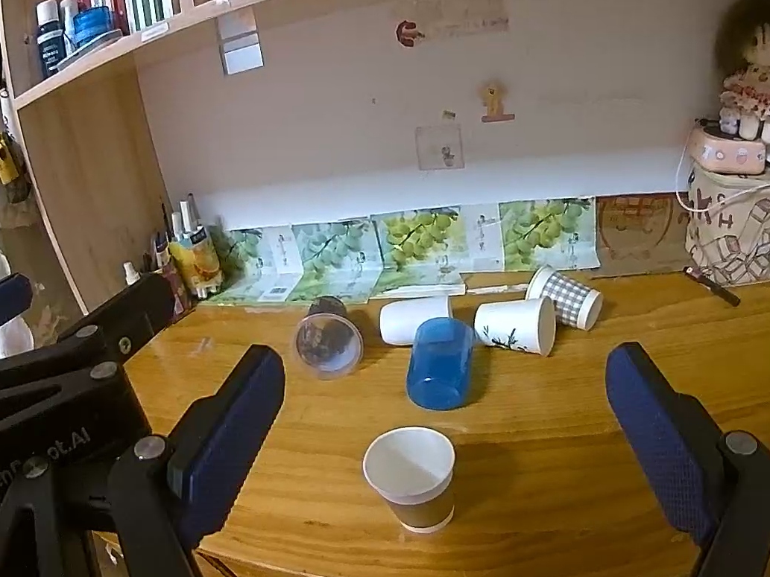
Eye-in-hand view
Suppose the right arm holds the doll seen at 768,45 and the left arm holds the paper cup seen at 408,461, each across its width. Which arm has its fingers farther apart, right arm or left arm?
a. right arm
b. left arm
a.
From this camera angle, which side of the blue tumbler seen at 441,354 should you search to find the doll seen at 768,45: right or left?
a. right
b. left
a.
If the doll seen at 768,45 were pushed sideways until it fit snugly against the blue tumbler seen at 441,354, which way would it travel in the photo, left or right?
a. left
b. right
a.
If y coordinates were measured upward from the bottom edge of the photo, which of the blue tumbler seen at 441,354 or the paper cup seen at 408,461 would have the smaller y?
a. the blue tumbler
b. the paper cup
b.
